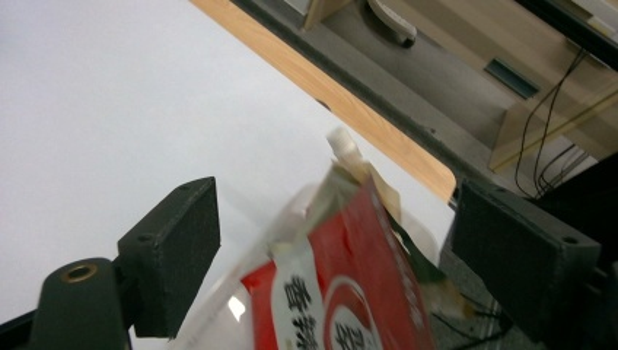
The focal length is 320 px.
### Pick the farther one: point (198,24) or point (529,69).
Point (529,69)

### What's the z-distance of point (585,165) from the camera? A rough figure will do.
1355mm

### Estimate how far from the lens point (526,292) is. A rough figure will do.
72mm

